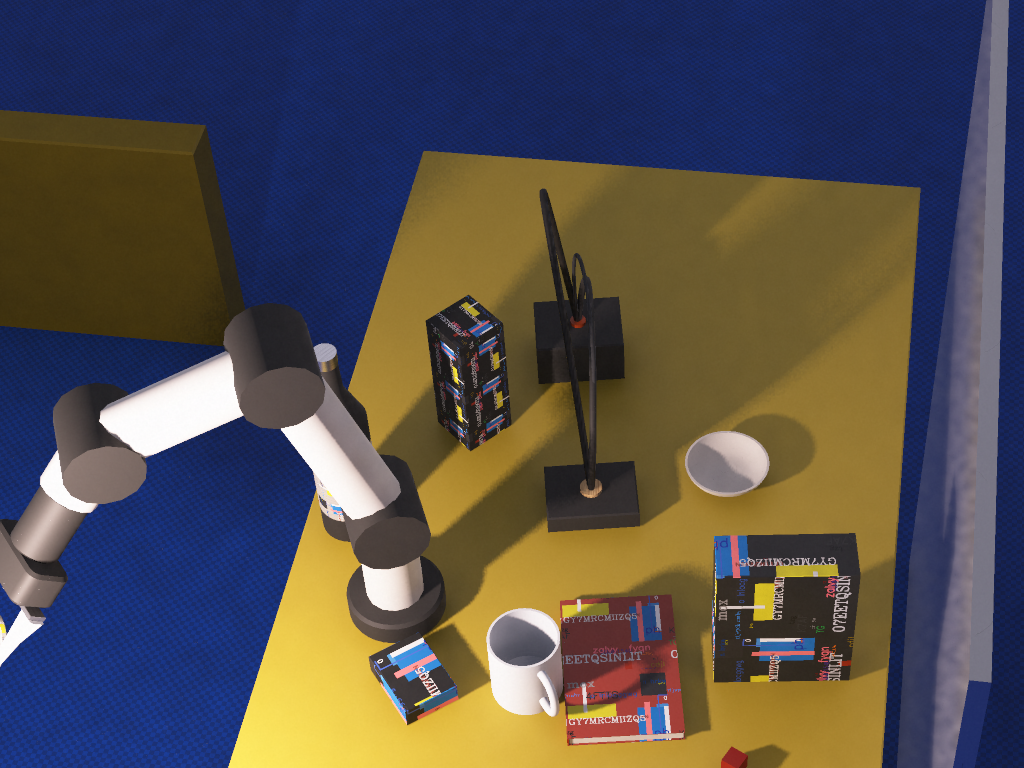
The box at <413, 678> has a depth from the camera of 2.38 m.
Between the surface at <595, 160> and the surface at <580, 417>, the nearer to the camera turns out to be the surface at <580, 417>.
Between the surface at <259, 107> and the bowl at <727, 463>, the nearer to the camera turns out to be the bowl at <727, 463>.
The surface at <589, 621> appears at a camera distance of 2.43 m.
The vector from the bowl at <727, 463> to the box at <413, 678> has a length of 0.51 m.
